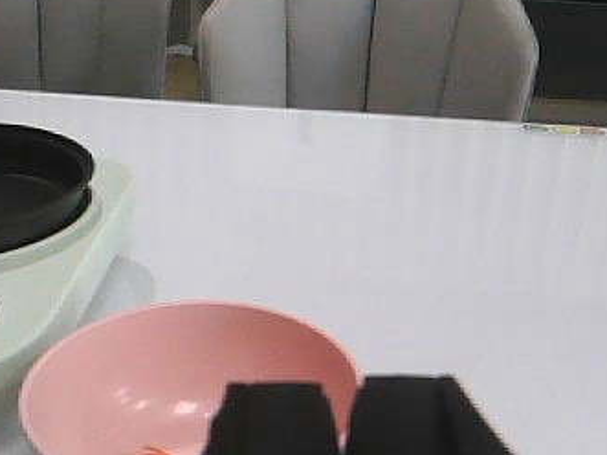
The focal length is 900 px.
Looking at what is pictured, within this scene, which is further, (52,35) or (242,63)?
(52,35)

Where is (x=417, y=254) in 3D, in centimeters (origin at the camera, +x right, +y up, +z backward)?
(7.7, -1.8, -61.3)

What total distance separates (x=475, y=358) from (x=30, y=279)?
0.779 ft

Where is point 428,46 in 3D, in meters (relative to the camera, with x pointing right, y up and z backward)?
(0.181, 0.263, -1.301)

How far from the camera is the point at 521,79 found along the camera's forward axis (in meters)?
1.198

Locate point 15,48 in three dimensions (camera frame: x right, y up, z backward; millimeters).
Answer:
(-553, 344, -1746)

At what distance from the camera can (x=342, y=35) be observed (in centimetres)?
133.4

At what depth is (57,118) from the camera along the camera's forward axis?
841 millimetres

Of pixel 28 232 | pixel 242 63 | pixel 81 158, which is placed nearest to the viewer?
pixel 28 232

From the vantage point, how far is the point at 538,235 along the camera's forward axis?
652mm

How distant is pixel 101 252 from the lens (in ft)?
1.580

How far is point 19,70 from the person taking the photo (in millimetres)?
1763

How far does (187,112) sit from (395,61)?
1.731ft

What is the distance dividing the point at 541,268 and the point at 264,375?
0.266 metres

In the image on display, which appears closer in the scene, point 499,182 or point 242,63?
point 499,182

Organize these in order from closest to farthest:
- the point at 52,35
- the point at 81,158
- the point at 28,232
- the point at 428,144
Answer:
the point at 28,232
the point at 81,158
the point at 428,144
the point at 52,35

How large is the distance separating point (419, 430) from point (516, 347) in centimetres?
42.3

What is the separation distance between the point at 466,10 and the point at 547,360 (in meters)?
0.859

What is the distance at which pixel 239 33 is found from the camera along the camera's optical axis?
1275 mm

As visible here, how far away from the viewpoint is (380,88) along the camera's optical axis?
134.2cm

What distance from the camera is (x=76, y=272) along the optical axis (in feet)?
1.437

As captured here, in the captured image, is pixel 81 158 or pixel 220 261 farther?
pixel 220 261

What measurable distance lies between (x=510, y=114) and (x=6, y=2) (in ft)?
3.344
